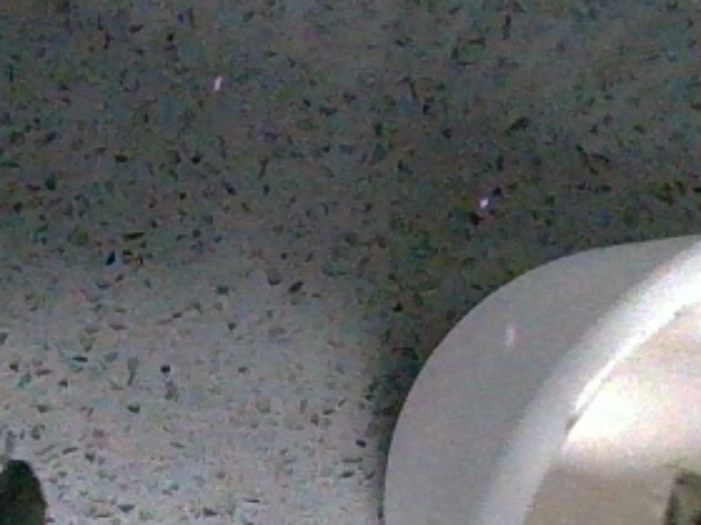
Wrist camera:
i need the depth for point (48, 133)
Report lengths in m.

Maybe 0.168 m.

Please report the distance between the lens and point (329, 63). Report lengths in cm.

Depth: 17.3 cm.

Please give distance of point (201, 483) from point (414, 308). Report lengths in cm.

Around 4.7 cm, point to point.

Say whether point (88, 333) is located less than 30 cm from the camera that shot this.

Yes

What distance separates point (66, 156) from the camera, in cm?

Somewhere near 16.8 cm.

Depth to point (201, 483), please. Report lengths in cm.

It's about 16.9 cm away.

